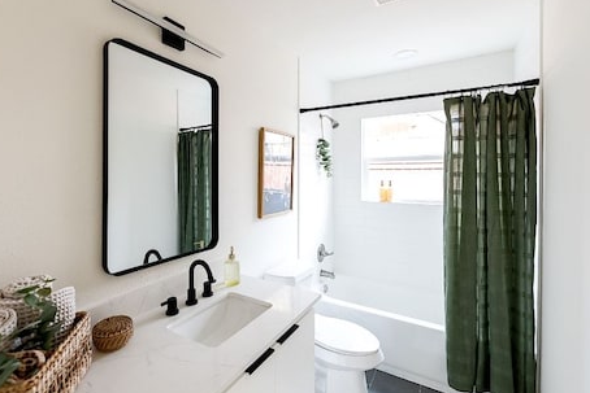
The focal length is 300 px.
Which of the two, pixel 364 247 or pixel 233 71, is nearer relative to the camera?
pixel 233 71

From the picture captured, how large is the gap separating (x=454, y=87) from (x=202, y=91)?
6.97 ft

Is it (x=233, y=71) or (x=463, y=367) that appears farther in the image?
(x=463, y=367)

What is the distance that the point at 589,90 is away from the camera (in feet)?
3.88

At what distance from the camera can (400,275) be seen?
2874 millimetres

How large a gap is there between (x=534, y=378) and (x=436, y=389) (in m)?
0.54

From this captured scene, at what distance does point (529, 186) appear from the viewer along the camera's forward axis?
1.86m

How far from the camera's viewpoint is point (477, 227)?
6.49 ft

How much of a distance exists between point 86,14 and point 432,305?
9.87ft

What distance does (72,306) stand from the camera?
80 centimetres

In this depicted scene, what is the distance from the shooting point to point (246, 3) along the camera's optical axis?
1568 millimetres

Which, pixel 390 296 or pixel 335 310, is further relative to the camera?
pixel 390 296

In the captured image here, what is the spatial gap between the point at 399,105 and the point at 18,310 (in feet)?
9.40

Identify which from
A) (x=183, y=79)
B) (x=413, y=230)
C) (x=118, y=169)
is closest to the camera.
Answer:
(x=118, y=169)

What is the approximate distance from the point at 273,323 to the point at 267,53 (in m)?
1.63

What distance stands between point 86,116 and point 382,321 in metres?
2.14

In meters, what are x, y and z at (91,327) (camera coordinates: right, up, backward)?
(-0.68, -0.43, -0.94)

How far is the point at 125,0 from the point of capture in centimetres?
101

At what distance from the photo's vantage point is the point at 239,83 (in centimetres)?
170

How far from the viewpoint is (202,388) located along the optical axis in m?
0.81

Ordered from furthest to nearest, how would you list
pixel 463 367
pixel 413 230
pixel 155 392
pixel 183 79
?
pixel 413 230 → pixel 463 367 → pixel 183 79 → pixel 155 392

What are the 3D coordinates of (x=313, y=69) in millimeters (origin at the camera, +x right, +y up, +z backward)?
(135, 1100, -2598)

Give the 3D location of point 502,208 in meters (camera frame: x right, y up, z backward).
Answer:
(1.13, -0.05, -1.91)
